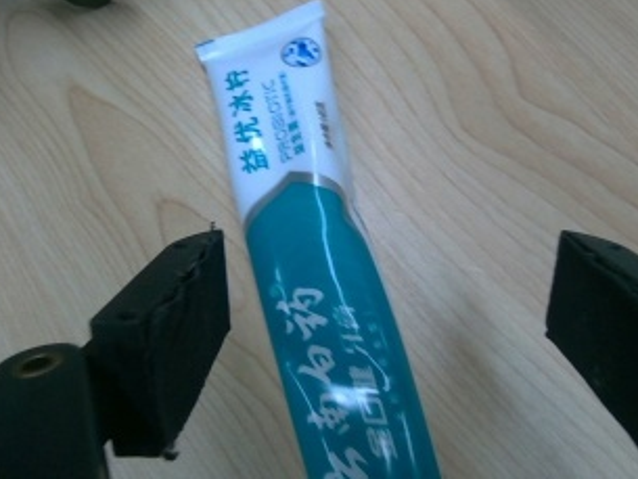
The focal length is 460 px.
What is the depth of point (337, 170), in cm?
12.9
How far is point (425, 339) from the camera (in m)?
0.135
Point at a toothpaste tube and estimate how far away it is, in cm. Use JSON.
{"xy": [350, 392], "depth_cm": 10.8}
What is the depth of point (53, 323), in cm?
13.6
